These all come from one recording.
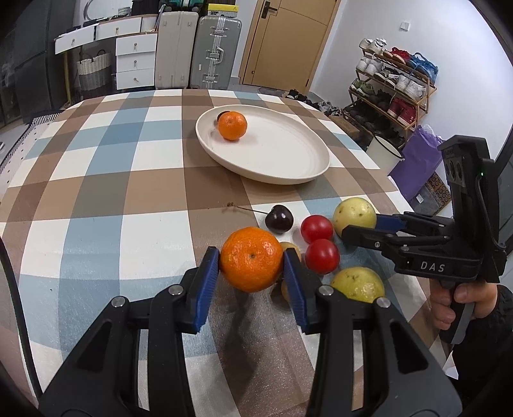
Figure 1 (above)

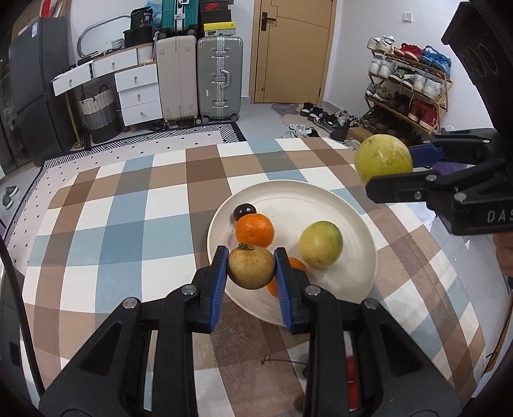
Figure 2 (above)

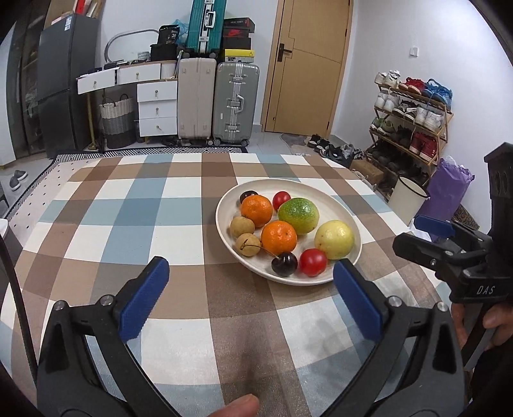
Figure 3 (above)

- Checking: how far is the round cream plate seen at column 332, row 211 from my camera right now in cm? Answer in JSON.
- {"estimate_cm": 37.1}
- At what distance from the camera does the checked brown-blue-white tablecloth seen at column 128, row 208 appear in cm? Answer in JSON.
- {"estimate_cm": 32.4}
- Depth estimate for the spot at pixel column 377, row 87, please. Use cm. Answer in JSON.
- {"estimate_cm": 174.9}
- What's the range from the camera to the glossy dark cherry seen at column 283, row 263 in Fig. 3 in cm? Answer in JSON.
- {"estimate_cm": 24.0}
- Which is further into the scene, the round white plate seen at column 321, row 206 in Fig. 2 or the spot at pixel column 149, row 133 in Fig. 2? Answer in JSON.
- {"estimate": "spot at pixel column 149, row 133 in Fig. 2"}
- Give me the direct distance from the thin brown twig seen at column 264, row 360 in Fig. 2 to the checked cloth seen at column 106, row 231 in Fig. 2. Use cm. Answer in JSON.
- {"estimate_cm": 31.8}
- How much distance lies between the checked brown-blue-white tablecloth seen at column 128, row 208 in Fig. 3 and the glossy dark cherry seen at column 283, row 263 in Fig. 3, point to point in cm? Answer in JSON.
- {"estimate_cm": 29.5}
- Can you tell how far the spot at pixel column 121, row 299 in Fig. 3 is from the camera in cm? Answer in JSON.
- {"estimate_cm": 6.3}
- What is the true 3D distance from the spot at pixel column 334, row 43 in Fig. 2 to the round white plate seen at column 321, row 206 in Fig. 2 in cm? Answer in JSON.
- {"estimate_cm": 287.1}
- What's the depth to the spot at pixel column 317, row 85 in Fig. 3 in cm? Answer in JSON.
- {"estimate_cm": 228.3}
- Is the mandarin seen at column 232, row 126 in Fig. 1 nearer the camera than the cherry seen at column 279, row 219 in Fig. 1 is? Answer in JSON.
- {"estimate": false}
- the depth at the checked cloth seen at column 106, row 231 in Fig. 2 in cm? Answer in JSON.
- {"estimate_cm": 27.7}
